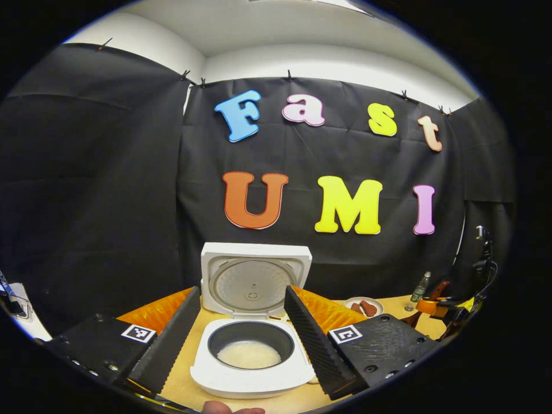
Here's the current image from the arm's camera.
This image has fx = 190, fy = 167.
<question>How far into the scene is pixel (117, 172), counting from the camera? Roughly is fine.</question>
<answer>roughly 505 mm</answer>
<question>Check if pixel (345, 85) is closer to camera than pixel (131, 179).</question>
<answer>no</answer>
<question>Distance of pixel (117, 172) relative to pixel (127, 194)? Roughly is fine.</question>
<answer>roughly 117 mm</answer>
